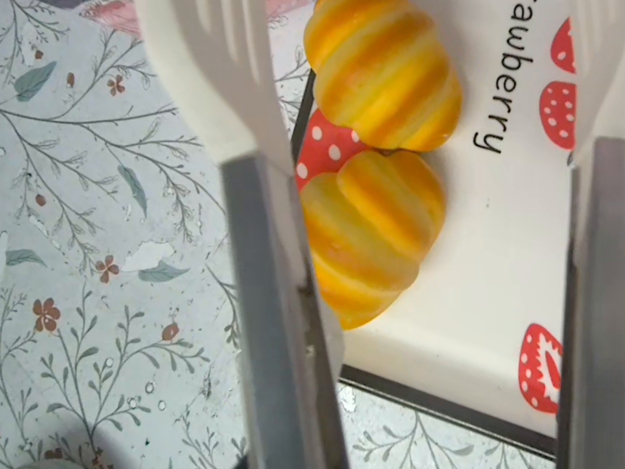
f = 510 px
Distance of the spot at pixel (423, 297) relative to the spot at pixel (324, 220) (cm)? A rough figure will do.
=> roughly 7 cm
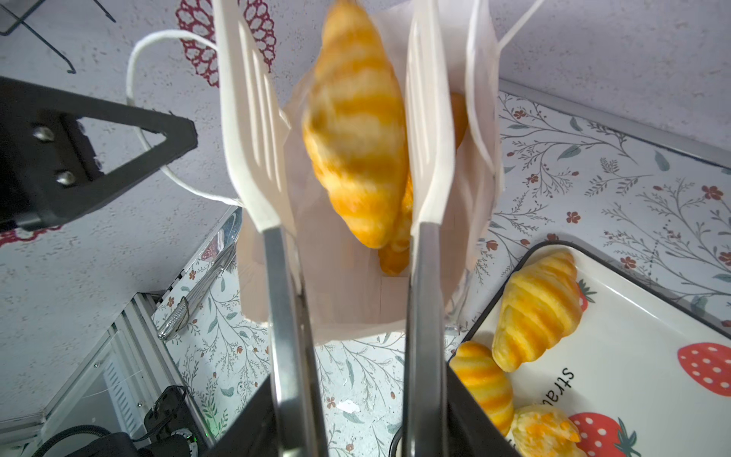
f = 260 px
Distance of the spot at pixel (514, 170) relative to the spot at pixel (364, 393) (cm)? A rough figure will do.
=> roughly 38 cm
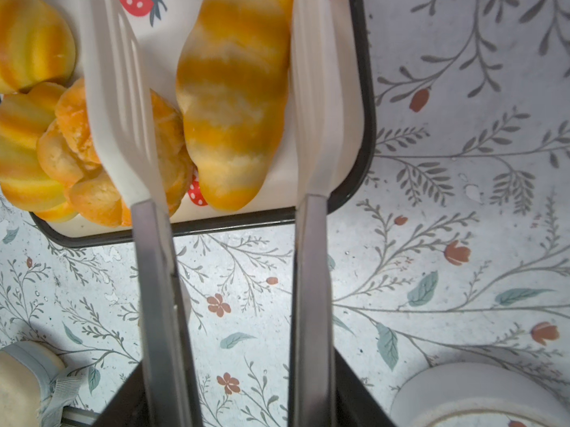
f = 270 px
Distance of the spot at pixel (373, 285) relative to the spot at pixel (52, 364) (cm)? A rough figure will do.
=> roughly 30 cm
